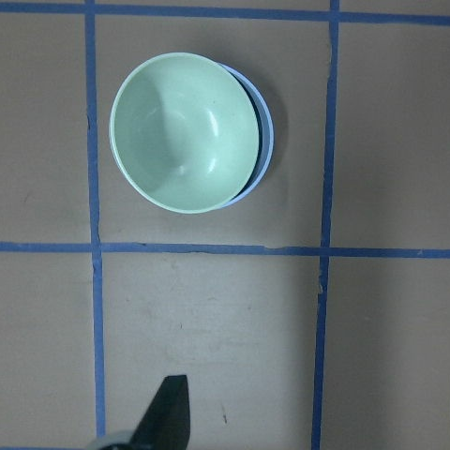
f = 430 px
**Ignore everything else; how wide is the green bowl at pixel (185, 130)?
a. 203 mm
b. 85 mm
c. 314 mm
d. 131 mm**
d

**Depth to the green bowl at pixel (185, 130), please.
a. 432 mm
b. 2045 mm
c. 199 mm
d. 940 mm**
a

